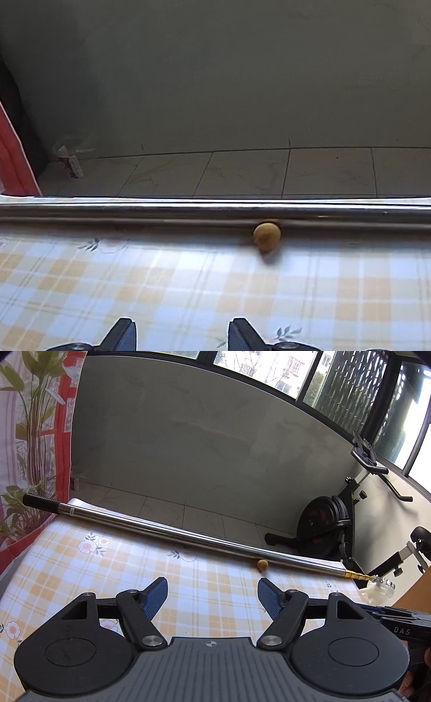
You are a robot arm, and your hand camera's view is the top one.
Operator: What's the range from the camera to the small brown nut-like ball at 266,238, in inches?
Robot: Roughly 15.9 in from the viewpoint.
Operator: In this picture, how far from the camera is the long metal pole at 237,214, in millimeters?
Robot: The long metal pole at 237,214 sits about 439 mm away.
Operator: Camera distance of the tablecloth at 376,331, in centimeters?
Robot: 30.5 cm.
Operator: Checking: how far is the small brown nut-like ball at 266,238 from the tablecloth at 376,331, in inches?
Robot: About 5.7 in apart.
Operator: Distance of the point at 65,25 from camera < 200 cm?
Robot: yep
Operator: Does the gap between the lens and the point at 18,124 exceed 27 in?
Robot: yep
